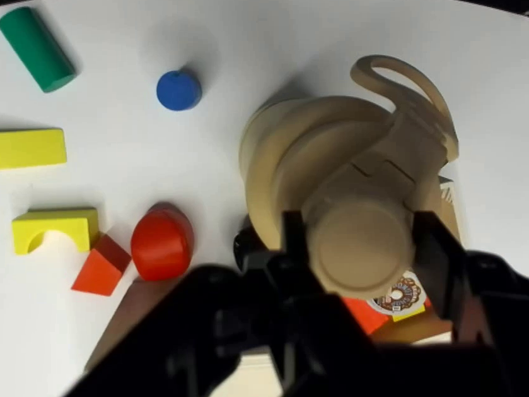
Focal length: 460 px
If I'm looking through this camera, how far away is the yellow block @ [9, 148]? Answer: Roughly 0.387 meters.
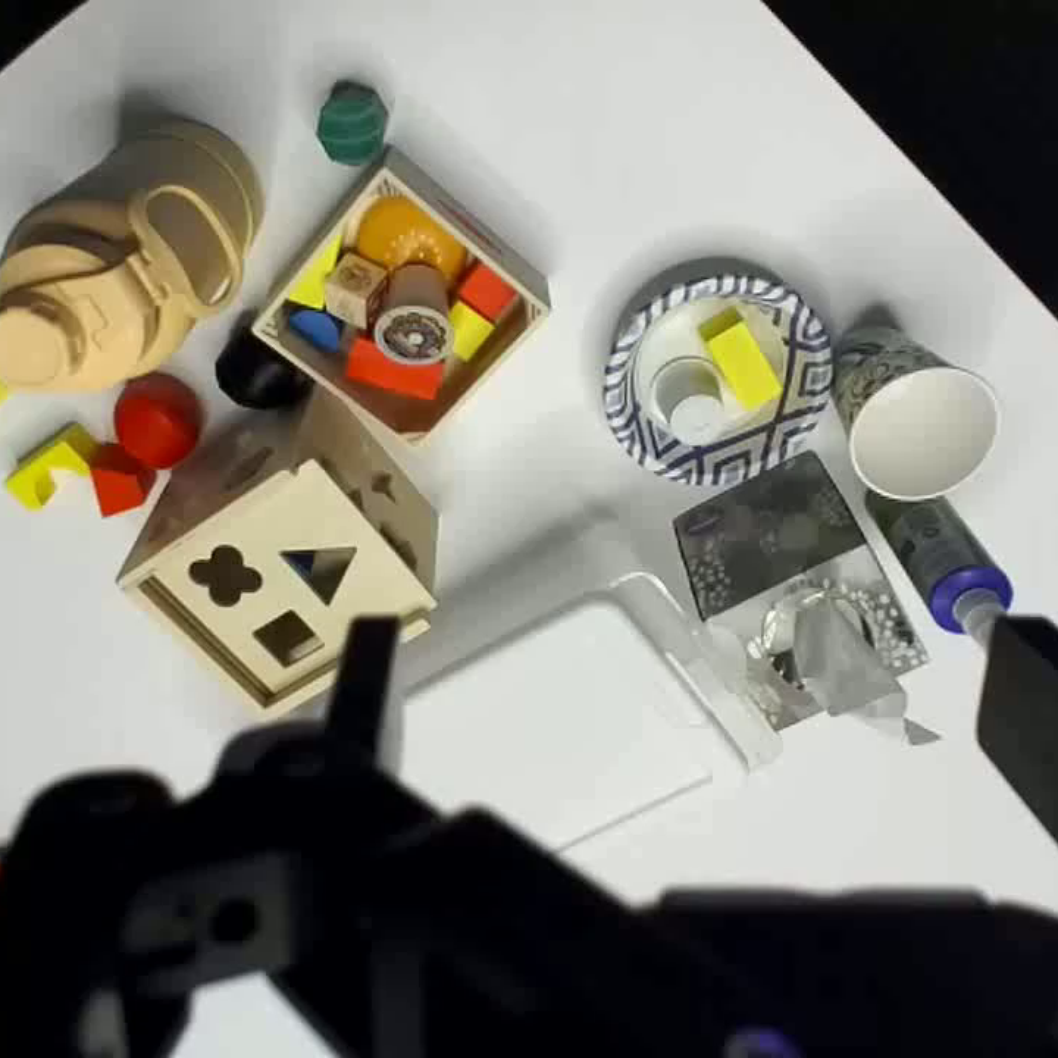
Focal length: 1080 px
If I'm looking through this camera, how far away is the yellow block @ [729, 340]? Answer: Roughly 0.713 meters.
